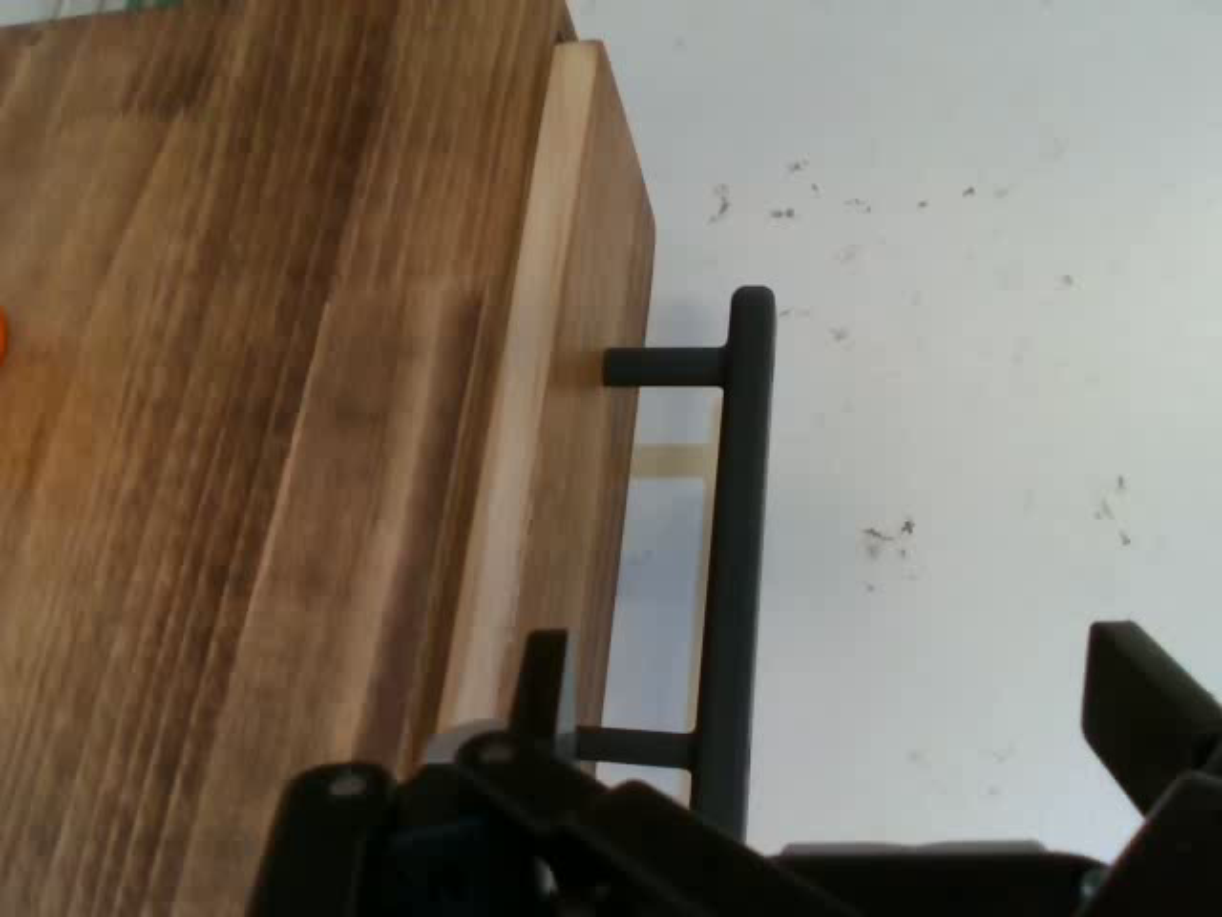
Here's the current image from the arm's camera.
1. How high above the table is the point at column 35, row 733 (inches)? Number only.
5.3
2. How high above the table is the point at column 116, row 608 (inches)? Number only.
5.3
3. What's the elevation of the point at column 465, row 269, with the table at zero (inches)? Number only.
5.3
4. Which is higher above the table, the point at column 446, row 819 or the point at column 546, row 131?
point at column 446, row 819
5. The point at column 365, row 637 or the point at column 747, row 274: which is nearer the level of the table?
point at column 747, row 274
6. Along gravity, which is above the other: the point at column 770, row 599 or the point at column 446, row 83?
point at column 446, row 83
